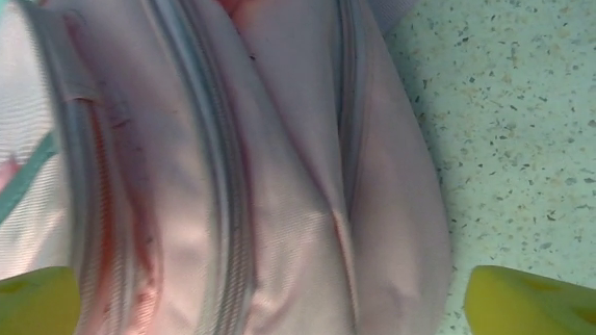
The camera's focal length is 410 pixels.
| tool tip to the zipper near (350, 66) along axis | 9.7 centimetres |
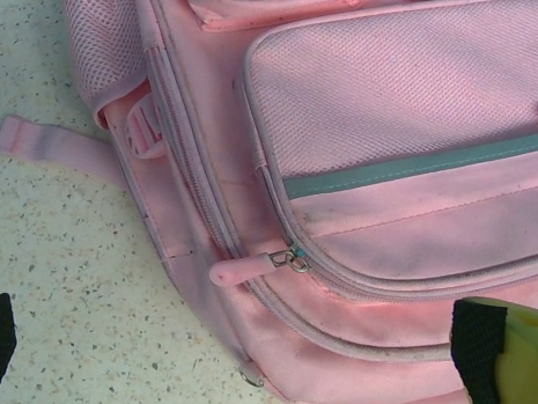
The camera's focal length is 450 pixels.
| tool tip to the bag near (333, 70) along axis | 16.5 centimetres |
